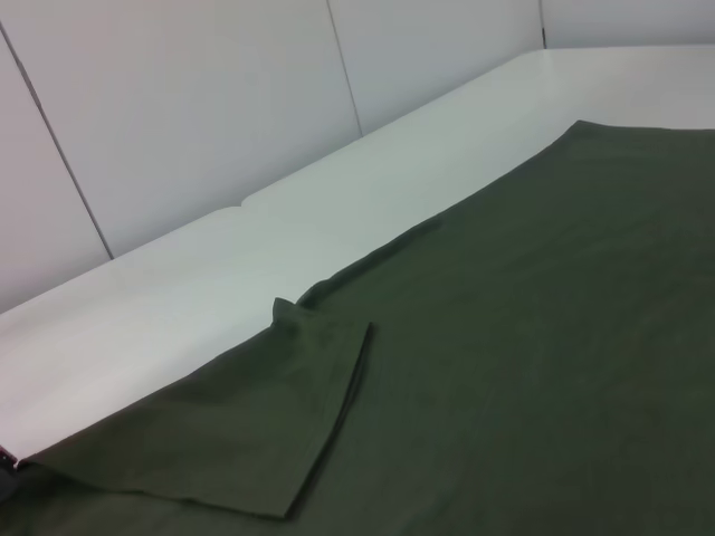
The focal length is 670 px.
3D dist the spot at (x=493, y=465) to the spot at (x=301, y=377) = 0.162 m
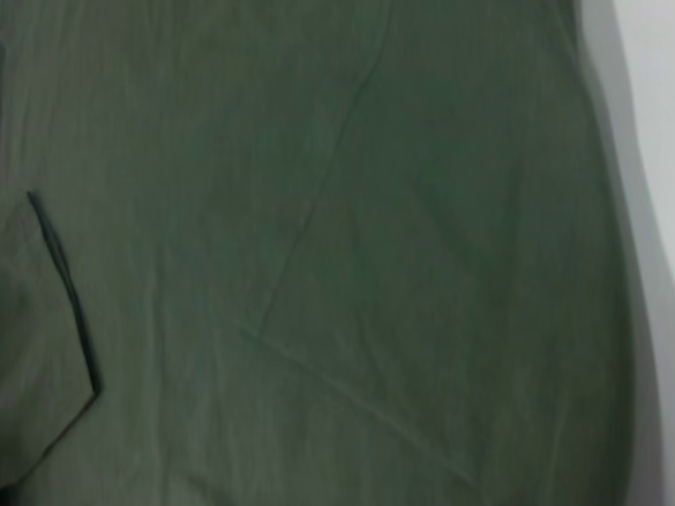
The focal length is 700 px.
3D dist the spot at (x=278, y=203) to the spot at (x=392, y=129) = 0.069 m
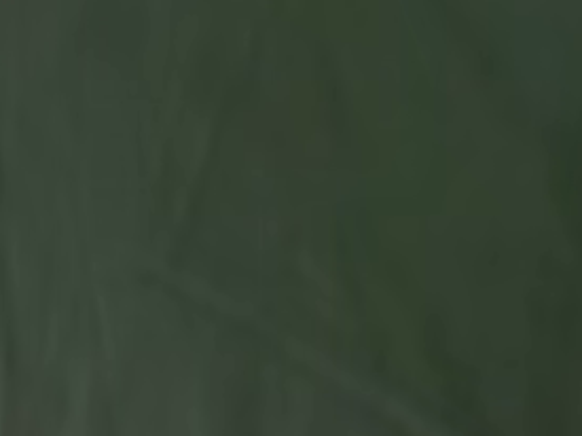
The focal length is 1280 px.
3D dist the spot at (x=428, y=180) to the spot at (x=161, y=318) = 0.092 m
